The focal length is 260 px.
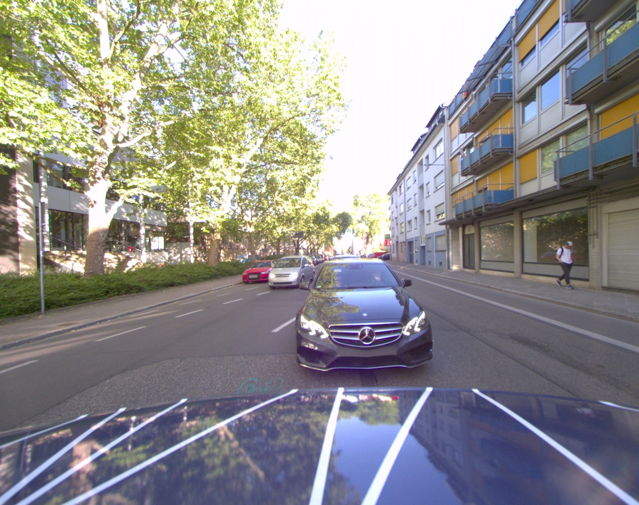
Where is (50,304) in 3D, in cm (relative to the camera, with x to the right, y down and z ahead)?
(-785, 154, 841)

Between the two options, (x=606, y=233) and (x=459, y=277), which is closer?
(x=606, y=233)

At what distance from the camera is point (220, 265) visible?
65.4ft

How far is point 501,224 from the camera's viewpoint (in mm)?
13659

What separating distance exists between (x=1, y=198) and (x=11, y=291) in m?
9.76

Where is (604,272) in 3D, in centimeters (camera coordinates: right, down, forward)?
(957, 66, 793)

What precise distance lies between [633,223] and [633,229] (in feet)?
0.61

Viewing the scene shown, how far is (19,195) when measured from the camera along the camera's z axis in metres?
15.0

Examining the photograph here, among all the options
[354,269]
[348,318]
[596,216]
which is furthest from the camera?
[596,216]

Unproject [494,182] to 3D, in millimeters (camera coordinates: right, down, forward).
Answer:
(10089, -3987, 14246)

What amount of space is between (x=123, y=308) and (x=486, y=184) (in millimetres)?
18790

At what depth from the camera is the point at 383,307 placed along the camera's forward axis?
3.70 meters

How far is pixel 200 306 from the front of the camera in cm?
1009

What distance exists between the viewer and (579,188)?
786 cm

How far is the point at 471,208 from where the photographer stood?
14095 millimetres

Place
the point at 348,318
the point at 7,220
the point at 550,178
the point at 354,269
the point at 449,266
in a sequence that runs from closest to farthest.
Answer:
the point at 348,318 → the point at 354,269 → the point at 550,178 → the point at 7,220 → the point at 449,266

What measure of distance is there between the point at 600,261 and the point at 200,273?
762 inches

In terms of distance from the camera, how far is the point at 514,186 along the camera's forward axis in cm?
1245

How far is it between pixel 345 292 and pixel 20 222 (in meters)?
18.7

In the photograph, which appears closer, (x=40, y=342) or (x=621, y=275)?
(x=40, y=342)

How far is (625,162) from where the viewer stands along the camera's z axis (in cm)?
610

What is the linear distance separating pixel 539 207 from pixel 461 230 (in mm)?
7726
